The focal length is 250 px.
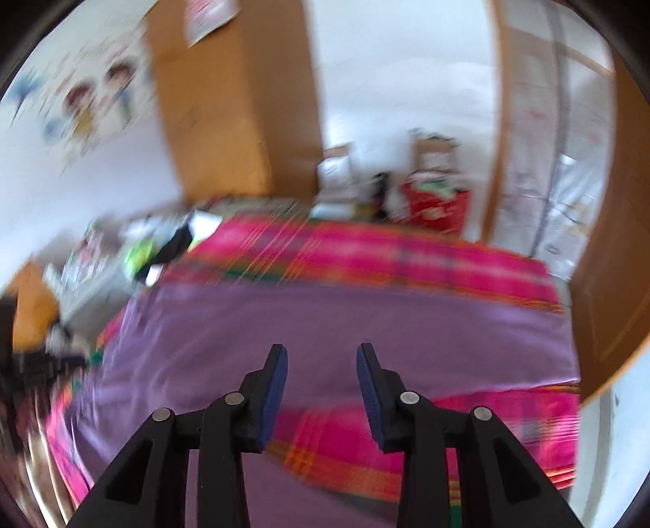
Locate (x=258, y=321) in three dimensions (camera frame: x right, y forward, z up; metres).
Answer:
(-0.089, 0.338, -0.051)

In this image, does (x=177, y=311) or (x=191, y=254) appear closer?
(x=177, y=311)

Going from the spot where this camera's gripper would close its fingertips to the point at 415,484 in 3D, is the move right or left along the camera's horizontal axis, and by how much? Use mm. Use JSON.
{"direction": "right", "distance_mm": 21}

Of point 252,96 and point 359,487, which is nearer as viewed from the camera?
point 359,487

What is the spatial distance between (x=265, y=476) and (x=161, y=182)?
1.682 meters

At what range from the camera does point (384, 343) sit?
0.973 ft

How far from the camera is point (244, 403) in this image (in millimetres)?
75

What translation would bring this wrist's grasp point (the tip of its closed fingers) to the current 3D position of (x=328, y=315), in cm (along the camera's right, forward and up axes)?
(0.6, 21.2, -0.5)

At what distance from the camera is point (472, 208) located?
1108 millimetres

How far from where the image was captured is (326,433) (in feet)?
0.733

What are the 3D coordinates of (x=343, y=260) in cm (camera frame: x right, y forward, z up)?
(3.6, 42.5, 4.1)

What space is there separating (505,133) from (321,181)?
3.444ft

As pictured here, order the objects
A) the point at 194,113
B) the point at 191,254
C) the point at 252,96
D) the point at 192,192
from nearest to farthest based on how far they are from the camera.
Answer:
1. the point at 191,254
2. the point at 252,96
3. the point at 194,113
4. the point at 192,192

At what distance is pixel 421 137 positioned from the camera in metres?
1.027

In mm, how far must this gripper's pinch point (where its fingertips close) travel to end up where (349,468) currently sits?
157

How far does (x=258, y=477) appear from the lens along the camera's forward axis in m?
0.188

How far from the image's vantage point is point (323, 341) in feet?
1.012

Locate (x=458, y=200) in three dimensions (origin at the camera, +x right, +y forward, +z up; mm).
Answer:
(584, 915, 366)

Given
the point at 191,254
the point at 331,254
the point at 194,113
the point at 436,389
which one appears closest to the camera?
the point at 436,389

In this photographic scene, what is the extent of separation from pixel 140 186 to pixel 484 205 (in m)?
1.976

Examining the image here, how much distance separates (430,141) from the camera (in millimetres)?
936

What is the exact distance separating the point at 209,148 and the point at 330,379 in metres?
1.246

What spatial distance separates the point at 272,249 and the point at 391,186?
1063mm

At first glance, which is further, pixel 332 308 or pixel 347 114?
pixel 347 114

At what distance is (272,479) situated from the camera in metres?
0.188

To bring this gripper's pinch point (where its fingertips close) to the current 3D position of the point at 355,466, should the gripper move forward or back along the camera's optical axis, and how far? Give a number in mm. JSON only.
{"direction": "forward", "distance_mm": 65}

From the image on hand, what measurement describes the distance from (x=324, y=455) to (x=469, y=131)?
1316 millimetres
